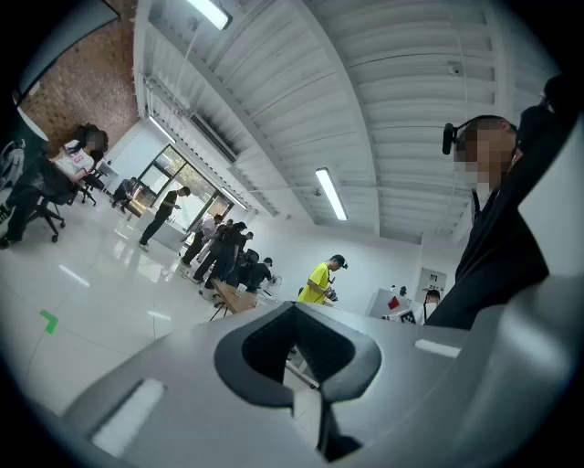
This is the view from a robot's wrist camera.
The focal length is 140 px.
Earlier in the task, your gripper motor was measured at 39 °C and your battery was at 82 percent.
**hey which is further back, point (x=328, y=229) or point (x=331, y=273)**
point (x=328, y=229)

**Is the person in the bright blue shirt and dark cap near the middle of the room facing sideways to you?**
The person in the dark cap near the middle of the room is wearing a bright yellow shirt, not a blue one.

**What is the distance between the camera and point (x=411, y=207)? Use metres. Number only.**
1.87

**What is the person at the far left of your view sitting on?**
The person at the far left is sitting on an office chair.

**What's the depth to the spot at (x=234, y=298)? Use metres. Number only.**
0.91

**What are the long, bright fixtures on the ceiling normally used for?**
They are normally used to light up the room.

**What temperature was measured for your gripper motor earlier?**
The gripper motor was measured at 39 °C.

